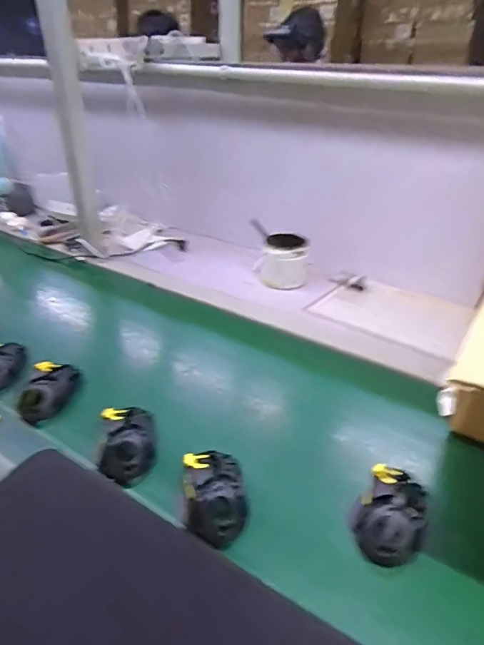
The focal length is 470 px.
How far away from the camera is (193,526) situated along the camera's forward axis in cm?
49.2

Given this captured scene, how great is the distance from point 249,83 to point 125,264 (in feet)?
1.662

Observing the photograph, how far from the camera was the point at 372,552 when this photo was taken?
0.470 m

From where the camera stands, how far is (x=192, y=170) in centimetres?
127.9

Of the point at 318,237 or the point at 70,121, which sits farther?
the point at 318,237

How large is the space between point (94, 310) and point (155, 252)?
0.245 meters

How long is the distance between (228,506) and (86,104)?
2.702 feet

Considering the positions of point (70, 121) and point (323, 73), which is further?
point (323, 73)

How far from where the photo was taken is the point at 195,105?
1.110m

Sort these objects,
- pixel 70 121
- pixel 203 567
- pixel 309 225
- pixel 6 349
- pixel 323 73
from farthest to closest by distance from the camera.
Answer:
pixel 309 225 > pixel 323 73 > pixel 70 121 > pixel 6 349 > pixel 203 567

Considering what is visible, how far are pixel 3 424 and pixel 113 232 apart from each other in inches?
26.40

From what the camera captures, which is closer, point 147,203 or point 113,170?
point 113,170

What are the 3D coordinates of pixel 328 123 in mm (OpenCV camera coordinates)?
(216, -495, 1175)

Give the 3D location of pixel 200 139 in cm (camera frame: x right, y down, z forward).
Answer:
(-10.5, -46.7, 120.5)

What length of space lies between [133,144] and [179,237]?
241 mm

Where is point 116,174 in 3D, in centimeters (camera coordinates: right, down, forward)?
(-30.5, -36.0, 114.8)

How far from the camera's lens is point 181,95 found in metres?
1.074

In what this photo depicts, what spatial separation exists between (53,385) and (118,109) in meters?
0.642

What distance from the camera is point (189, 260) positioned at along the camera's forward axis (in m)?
1.147

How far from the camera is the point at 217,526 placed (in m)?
0.493

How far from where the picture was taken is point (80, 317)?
1.260 meters

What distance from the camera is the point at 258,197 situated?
4.456 feet

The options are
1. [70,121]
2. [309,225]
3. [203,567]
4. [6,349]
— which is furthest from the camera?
[309,225]
